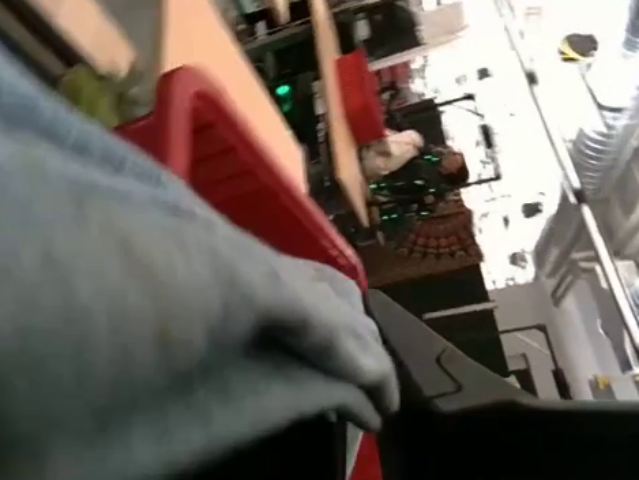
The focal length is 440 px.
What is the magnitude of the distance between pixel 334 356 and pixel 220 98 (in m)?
0.287

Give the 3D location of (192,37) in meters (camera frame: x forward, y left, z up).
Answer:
(0.775, 0.225, 0.358)

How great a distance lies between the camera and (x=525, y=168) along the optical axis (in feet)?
13.292

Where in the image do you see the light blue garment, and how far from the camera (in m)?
(316,364), 0.066 m

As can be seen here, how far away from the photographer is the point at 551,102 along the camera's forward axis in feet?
13.425

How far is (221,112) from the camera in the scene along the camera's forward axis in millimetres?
323

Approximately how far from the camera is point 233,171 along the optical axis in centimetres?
38.1

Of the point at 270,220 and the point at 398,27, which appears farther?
the point at 398,27

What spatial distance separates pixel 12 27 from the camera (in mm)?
408

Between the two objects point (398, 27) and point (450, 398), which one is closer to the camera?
point (450, 398)

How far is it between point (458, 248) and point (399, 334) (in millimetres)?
3664

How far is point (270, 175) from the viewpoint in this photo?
398 millimetres

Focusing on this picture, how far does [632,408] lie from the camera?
0.037 metres

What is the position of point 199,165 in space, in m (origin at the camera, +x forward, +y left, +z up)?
(0.367, 0.100, 0.062)

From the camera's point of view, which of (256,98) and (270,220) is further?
(256,98)

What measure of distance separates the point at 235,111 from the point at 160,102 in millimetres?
93

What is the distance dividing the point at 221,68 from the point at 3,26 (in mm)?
495

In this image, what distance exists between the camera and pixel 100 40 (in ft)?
1.727
